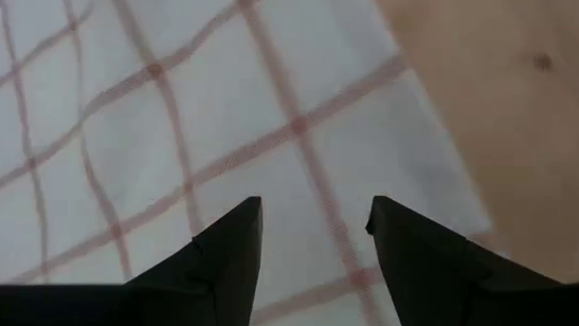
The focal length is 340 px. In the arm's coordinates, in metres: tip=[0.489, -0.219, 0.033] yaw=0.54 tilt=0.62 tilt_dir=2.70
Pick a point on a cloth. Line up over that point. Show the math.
Cloth: at (174, 89)
Spot straight below the gripper: (344, 211)
Error right in the image ≈ -0.088 m
Error up in the image ≈ 0.062 m
Image right, in the arm's axes = (cos(yaw), sin(yaw)) = (cos(0.54), sin(0.54)) = (0.858, 0.514)
Image up, in the arm's axes = (-sin(yaw), cos(yaw)) = (-0.514, 0.858)
Move = error right * image right + error up * image up = -0.088 * (0.858, 0.514) + 0.062 * (-0.514, 0.858) = (-0.107, 0.008) m
Goal = tip + move = (0.489, -0.219) + (-0.107, 0.008) = (0.382, -0.211) m
Length of the move = sqrt((-0.107)^2 + 0.008^2) = 0.107 m
Lined up before moving (within 0.02 m)? 0.107 >= 0.02, so no
